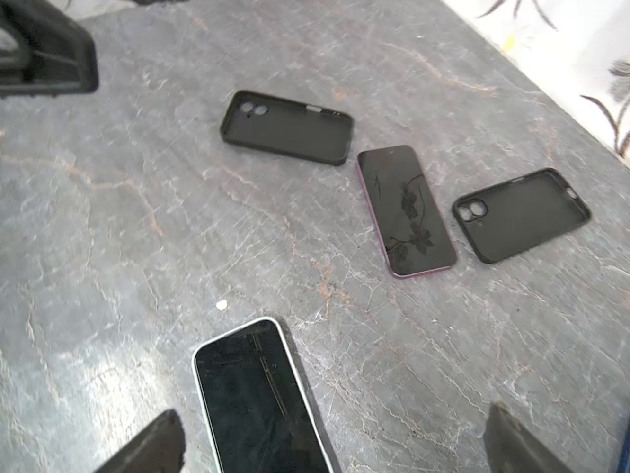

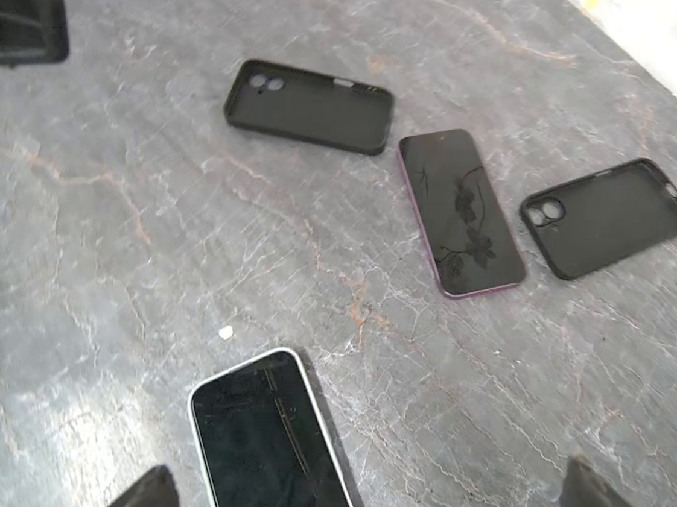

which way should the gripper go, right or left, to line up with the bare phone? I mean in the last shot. Right
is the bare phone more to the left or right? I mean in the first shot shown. Right
